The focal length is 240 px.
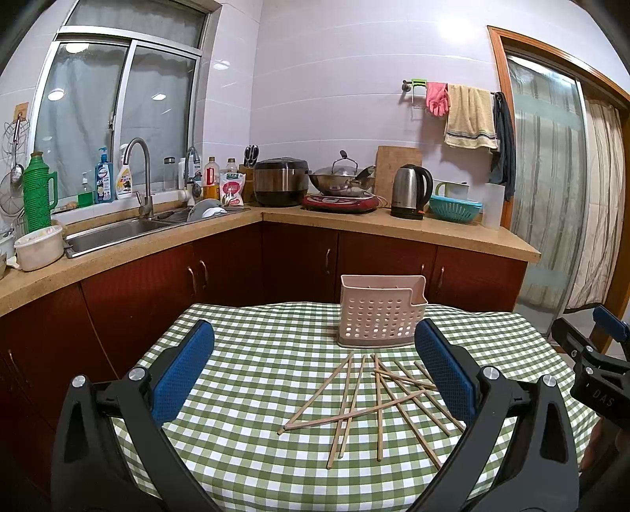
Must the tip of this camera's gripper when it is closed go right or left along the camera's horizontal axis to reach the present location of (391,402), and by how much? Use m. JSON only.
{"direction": "right", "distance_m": 0.127}

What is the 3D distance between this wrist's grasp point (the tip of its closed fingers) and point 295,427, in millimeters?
280

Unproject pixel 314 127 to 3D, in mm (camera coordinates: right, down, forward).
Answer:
(-10, -815, 1412)

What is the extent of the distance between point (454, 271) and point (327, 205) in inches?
22.65

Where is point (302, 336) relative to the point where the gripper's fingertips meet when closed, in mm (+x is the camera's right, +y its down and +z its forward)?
(-28, 152, 403)

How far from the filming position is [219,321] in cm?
56.7

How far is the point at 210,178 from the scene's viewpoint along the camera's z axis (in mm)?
1188

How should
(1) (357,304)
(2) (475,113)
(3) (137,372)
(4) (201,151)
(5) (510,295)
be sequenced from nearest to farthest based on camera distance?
(3) (137,372), (1) (357,304), (5) (510,295), (2) (475,113), (4) (201,151)

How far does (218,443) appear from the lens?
0.252 m

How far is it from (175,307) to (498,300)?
1133mm

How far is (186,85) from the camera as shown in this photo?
1.207 m

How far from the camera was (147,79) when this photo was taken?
0.933 m

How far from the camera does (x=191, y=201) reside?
1174 millimetres

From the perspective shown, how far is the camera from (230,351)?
463 millimetres

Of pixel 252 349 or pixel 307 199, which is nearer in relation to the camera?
pixel 252 349

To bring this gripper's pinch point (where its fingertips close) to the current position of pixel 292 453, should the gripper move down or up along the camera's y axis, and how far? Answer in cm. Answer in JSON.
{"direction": "down", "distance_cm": 24.4}

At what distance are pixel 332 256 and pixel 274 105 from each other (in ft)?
4.088

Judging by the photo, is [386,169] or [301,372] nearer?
[301,372]

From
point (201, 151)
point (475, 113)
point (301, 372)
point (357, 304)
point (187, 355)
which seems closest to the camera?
point (187, 355)

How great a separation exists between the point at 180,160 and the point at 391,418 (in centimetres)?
152.1

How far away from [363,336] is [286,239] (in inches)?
25.05

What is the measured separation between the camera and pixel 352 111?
4.196 feet

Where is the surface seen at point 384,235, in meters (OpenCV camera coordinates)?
(0.244, -0.067, 0.830)

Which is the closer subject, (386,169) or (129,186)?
(129,186)

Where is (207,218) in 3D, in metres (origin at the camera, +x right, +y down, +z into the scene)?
(-0.415, -0.138, 0.861)

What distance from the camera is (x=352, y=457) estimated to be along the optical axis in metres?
0.247

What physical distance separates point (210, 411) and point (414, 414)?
0.334m
